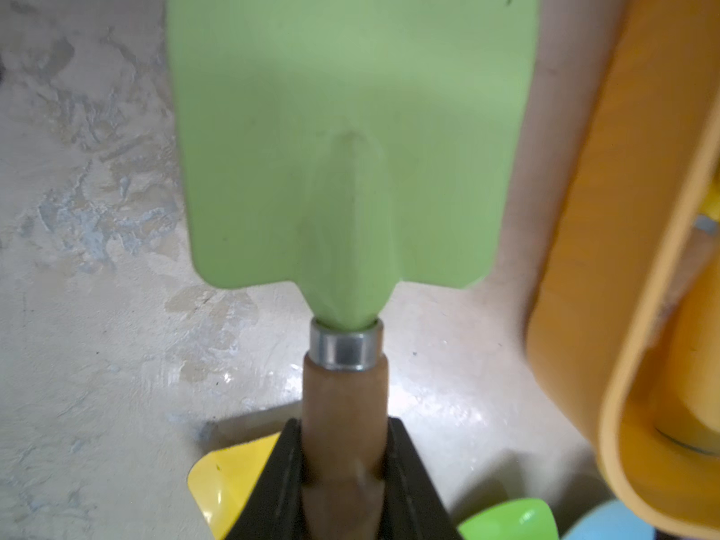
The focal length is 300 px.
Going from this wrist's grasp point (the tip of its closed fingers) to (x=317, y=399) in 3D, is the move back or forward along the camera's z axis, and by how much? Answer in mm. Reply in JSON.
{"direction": "back", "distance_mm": 22}

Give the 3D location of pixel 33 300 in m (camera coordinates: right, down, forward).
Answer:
(-0.164, 0.014, 0.143)

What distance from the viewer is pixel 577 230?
0.142m

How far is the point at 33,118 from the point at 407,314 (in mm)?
196

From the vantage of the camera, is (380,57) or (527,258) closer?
(380,57)

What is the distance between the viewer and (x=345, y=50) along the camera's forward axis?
0.063m

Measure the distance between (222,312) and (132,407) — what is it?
7.2cm

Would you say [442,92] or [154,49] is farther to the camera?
[154,49]

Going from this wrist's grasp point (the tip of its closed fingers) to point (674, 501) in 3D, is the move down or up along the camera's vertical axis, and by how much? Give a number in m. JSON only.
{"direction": "down", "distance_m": 0.041}

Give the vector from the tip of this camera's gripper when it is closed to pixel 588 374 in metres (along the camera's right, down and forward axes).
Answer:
(0.089, -0.012, 0.021)

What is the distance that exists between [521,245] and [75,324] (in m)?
0.233

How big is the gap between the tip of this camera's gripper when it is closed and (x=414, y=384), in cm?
8.6

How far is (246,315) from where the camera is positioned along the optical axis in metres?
0.154

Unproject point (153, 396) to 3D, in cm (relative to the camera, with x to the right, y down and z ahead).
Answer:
(-11.2, 6.4, 15.9)

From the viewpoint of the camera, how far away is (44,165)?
0.131m

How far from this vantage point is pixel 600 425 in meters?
0.109

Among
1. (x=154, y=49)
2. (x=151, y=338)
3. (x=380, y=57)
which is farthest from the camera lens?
(x=151, y=338)

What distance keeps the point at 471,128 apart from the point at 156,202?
140 millimetres

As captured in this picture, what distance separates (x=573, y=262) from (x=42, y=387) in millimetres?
272

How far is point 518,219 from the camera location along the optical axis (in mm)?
159

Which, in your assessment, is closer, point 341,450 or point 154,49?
point 341,450

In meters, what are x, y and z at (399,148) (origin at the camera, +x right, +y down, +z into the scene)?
(0.009, -0.026, 0.069)

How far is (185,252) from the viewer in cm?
14.5

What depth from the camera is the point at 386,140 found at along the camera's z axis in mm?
68

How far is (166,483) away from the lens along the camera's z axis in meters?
0.171

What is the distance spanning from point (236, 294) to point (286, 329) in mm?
31

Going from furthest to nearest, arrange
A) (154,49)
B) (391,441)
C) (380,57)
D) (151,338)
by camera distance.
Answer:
(151,338) → (154,49) → (391,441) → (380,57)
